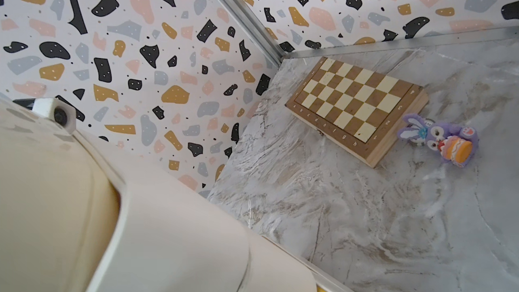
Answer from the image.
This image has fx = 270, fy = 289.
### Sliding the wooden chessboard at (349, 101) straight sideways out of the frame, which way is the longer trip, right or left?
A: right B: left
B

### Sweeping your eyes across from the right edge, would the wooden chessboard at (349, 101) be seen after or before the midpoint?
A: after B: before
B

